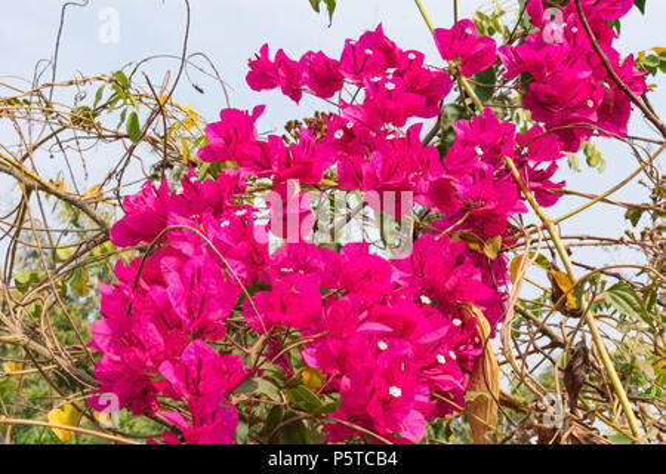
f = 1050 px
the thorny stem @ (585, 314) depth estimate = 81 centimetres
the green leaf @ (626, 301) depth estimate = 83 centimetres
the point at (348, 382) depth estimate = 74 centimetres
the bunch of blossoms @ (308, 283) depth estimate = 77 centimetres
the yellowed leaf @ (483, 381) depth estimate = 82 centimetres
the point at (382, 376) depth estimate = 74 centimetres
